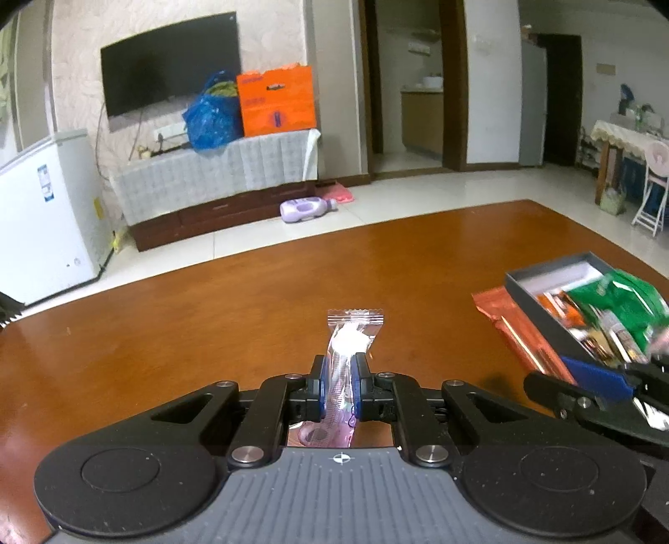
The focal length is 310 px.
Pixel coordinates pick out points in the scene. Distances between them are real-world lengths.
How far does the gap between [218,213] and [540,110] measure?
341.0cm

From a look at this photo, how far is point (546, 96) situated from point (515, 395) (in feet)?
12.565

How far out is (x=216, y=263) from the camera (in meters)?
0.453

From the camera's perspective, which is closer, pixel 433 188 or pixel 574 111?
pixel 433 188

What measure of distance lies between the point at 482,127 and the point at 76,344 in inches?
123.96

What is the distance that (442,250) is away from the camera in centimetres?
43.7

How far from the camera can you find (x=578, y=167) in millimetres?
3156

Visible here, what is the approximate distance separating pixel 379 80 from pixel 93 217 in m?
3.196

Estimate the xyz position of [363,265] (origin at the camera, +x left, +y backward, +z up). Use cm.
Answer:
(-3.0, -41.4, 2.4)

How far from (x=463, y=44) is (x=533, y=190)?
142.2 cm

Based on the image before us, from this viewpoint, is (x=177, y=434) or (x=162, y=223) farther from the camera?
(x=162, y=223)

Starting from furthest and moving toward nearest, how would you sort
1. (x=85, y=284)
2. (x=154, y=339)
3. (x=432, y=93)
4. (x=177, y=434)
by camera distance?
(x=432, y=93), (x=85, y=284), (x=154, y=339), (x=177, y=434)

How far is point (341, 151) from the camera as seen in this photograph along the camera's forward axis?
217.5 cm

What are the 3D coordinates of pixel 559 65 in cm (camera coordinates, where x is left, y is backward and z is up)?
(-300.5, -267.7, 301.7)

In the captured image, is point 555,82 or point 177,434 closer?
point 177,434

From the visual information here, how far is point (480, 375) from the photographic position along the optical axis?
0.254 m

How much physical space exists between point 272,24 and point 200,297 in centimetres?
212.7

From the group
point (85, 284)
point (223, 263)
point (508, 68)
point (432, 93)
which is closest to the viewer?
point (223, 263)

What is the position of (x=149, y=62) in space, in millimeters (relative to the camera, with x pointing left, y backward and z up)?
(1217, -1325, 1413)

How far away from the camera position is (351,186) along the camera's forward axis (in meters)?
2.313

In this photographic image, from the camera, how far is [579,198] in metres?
2.096

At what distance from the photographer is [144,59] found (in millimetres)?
1295

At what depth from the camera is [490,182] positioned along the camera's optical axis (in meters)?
2.355
